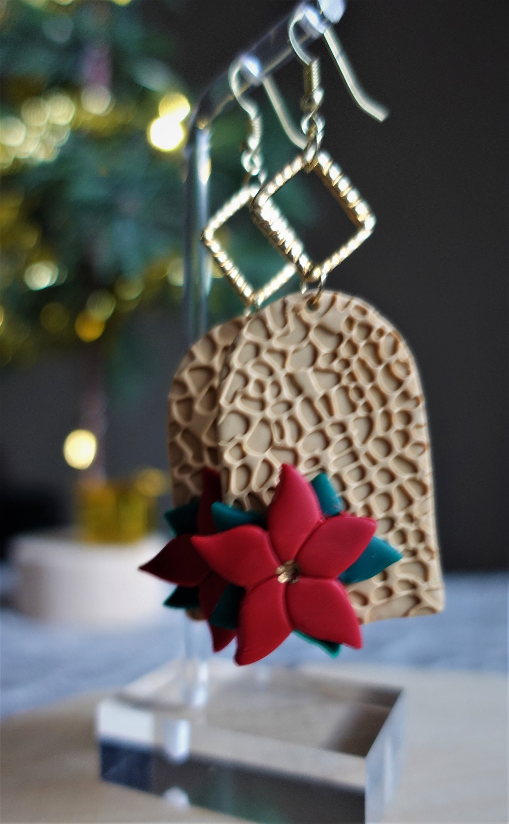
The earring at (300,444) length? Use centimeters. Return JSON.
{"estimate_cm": 8.7}
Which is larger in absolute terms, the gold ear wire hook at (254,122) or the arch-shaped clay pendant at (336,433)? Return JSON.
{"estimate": "arch-shaped clay pendant"}
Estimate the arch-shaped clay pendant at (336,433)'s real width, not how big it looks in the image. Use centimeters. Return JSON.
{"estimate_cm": 3.1}
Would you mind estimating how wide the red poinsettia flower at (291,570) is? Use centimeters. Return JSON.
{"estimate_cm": 2.3}
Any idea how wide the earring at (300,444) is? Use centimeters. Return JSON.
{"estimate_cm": 3.5}
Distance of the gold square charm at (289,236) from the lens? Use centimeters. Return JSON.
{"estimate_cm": 13.9}
